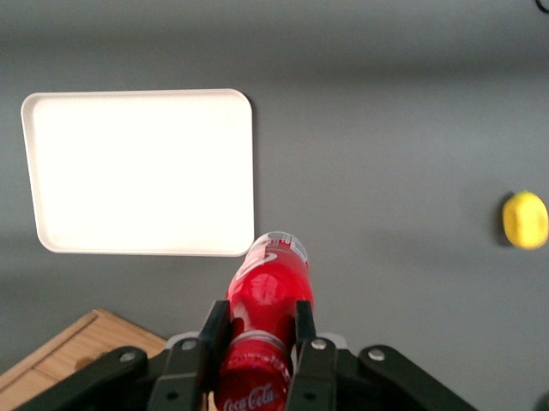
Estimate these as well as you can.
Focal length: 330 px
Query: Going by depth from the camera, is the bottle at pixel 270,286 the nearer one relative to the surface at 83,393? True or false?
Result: False.
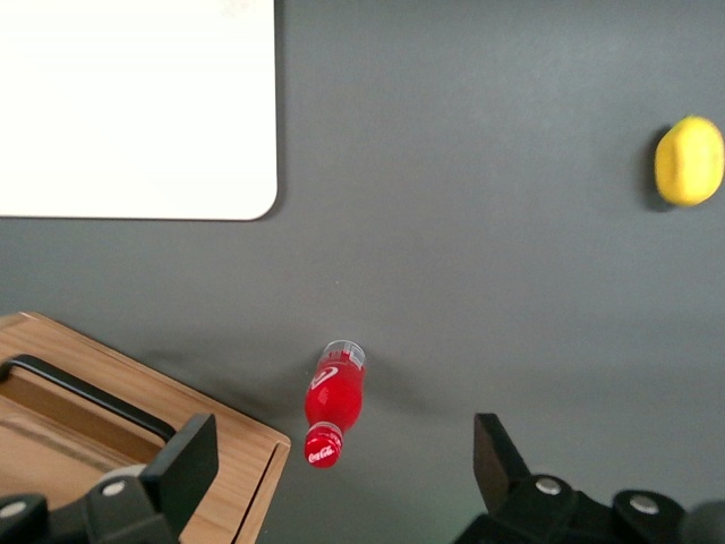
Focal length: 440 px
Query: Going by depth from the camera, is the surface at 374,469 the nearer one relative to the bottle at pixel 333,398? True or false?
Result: False.
